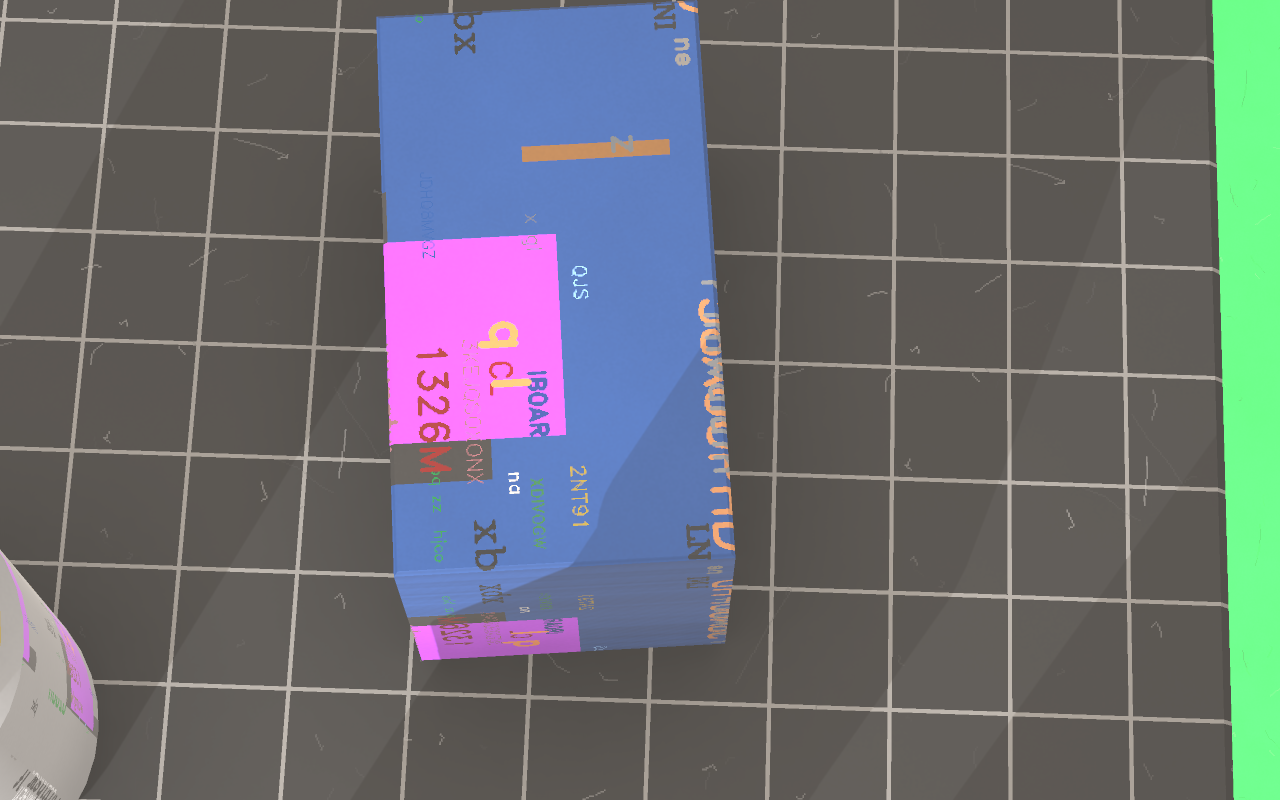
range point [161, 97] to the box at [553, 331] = 14.1 centimeters
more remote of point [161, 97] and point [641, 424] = point [161, 97]
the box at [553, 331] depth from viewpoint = 54.6 centimeters
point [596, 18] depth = 56.6 centimeters
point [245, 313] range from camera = 62.5 centimeters
